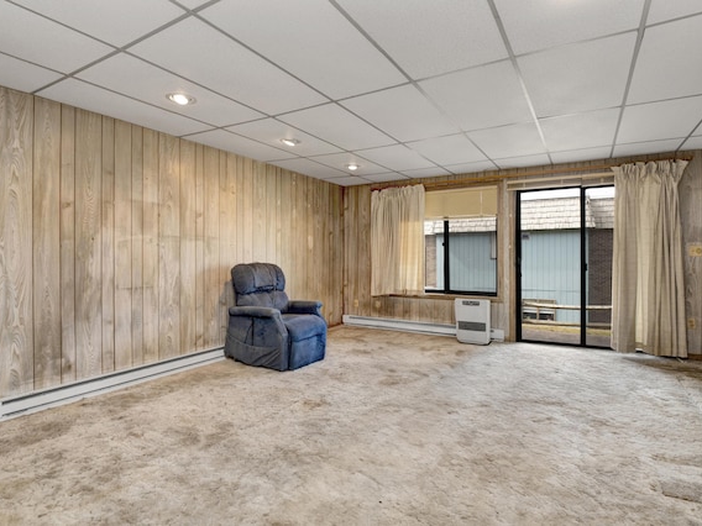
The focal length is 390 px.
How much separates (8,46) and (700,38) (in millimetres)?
3911

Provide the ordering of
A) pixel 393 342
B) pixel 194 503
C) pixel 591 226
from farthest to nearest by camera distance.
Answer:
pixel 591 226
pixel 393 342
pixel 194 503

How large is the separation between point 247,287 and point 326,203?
8.18 ft

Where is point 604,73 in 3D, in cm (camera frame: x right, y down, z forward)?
(167, -125, 261)

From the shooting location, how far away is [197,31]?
2071 millimetres

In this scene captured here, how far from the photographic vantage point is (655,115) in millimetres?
3388

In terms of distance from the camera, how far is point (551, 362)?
439cm

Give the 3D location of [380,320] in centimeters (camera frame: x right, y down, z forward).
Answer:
(47, 94, 639)

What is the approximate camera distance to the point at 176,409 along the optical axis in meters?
2.91

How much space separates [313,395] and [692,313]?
442 cm

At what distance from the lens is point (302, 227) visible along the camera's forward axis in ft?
19.0

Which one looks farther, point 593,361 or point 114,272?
point 593,361

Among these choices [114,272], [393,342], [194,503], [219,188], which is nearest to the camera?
[194,503]

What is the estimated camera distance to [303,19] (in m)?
1.97

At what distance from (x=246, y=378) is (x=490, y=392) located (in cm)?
223

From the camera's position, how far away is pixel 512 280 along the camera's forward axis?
5.42 meters

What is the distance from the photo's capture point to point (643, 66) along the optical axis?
2.51 metres

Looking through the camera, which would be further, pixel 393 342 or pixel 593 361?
pixel 393 342

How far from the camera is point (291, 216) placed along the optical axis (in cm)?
556

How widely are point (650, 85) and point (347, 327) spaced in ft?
15.9

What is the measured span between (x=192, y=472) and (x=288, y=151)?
3.42 m

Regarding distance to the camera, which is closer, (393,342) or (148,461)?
(148,461)

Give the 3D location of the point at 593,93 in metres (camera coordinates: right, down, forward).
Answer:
(1.79, -1.25, 2.92)
